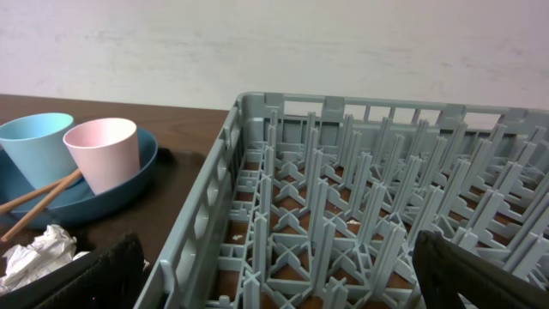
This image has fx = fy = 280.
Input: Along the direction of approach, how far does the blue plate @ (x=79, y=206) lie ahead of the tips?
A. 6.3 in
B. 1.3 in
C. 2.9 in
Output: A. 6.3 in
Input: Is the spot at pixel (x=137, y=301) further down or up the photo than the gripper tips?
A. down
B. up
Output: A. down
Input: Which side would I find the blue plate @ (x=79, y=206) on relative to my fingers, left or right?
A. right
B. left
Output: B. left
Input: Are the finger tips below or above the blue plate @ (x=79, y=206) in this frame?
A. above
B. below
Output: B. below
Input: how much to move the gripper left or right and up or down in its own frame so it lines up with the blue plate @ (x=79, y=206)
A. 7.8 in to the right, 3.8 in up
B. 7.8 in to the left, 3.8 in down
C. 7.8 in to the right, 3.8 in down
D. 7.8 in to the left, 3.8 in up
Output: B. 7.8 in to the left, 3.8 in down
